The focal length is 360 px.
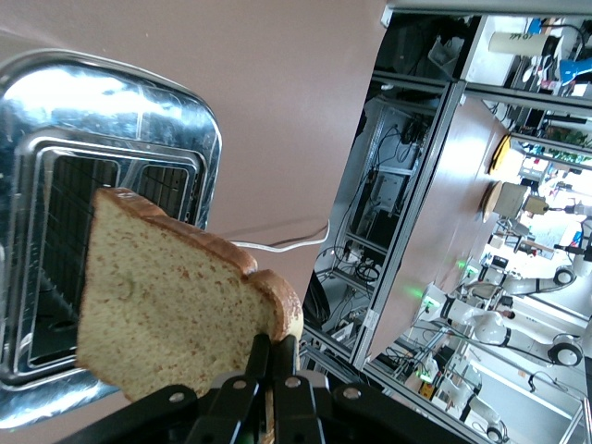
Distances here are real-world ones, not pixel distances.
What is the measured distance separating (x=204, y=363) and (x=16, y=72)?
6.48 inches

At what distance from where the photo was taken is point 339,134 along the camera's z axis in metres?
0.71

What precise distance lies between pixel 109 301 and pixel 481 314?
1942 millimetres

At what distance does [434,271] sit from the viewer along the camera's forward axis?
1856 mm

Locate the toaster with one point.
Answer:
(112,184)

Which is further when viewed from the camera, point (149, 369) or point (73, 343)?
point (73, 343)

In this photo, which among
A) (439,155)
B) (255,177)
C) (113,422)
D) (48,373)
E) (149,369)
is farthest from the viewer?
(439,155)

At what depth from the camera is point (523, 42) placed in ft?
4.21

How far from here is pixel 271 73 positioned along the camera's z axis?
0.52 metres

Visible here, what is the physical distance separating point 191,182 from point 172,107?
0.06 m

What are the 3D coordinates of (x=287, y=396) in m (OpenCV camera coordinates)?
(-0.003, 0.053, 0.109)

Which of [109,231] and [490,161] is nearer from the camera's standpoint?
[109,231]

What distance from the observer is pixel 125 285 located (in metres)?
0.18

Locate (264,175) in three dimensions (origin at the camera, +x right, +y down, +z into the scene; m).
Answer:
(-0.056, -0.080, 0.593)

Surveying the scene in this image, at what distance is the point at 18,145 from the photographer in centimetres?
17.8

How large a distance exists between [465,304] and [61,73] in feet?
6.65

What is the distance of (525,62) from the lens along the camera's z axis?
1.66m

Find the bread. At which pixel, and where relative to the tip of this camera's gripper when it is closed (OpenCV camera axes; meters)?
[175, 305], offset (-0.046, -0.022, 0.001)

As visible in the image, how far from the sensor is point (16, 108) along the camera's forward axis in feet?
0.56
